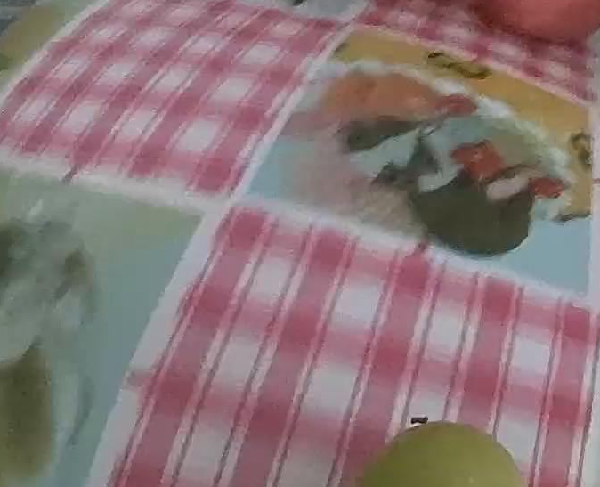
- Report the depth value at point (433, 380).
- 14.4 cm
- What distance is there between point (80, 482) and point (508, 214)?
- 15.7 cm
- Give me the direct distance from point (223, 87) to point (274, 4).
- 7.6 cm
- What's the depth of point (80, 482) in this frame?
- 12.5 cm
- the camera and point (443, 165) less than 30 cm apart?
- Yes
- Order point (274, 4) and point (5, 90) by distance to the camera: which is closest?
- Point (5, 90)
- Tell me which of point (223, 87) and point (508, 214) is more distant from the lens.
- Point (223, 87)
